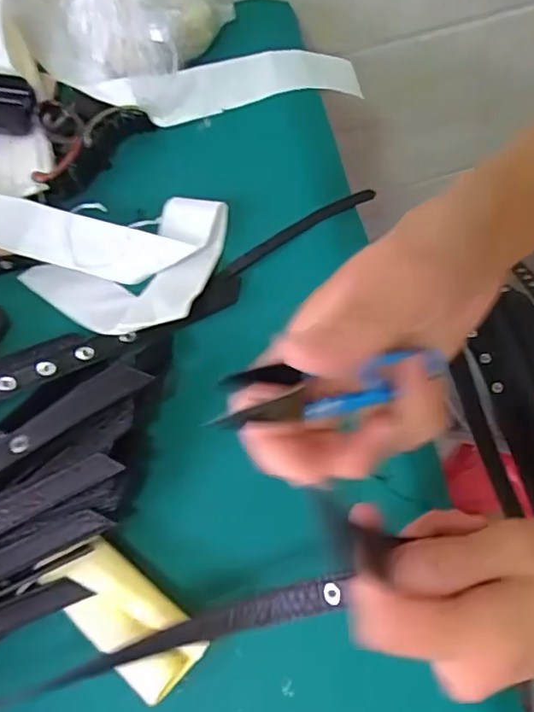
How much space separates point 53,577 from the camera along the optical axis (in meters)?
0.402

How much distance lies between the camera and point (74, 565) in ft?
1.310

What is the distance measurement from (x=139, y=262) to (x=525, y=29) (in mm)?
604

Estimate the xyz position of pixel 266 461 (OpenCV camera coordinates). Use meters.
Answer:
(0.003, 0.035, 0.182)

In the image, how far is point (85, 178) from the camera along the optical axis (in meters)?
0.532

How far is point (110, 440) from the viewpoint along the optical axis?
1.347 feet

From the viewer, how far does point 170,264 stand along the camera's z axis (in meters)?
0.472

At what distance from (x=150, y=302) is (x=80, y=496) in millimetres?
149

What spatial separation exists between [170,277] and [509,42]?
1.910ft

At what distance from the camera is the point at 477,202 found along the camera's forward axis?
206 mm

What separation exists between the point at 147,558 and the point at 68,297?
0.224m

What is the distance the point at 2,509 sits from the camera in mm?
409

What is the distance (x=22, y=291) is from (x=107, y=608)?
0.901 ft

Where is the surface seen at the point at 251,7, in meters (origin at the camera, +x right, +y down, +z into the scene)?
(-0.005, -0.359, 0.571)

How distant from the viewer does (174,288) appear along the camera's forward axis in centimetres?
45.7

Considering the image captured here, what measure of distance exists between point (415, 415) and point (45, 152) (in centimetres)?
44.9

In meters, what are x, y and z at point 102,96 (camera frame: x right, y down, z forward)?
(-0.135, -0.235, 0.533)

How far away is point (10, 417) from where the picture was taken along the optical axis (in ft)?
1.470
